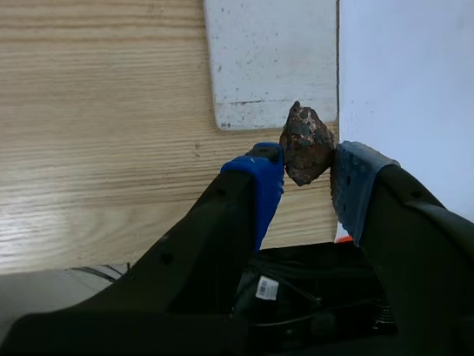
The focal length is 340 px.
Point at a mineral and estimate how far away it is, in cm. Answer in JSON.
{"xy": [306, 144], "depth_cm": 13.2}
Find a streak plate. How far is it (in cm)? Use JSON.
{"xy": [271, 42], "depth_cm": 15.8}
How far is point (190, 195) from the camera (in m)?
0.187
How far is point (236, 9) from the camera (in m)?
0.151
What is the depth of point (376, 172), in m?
0.110
